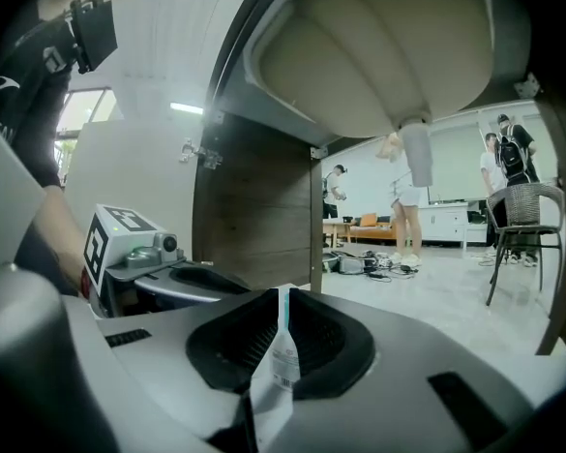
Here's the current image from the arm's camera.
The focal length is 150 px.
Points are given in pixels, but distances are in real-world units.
Measure the spot at column 329, row 282 to the spot at column 363, row 166, straight line. 368.8 cm
how far away is the spot at column 278, row 83 from the spot at column 396, row 147 166.0 cm
At what distance from the camera does the spot at column 329, row 282 appear? 101.2 cm
The spot at column 182, row 192 and the spot at column 396, row 147: how much farther off is the second one? 91.3 cm
The spot at column 363, row 166 or the spot at column 267, row 98: which one is nearer the camera? the spot at column 267, row 98
How far from the spot at column 267, row 98 is the spot at column 182, row 192? 31.5 cm
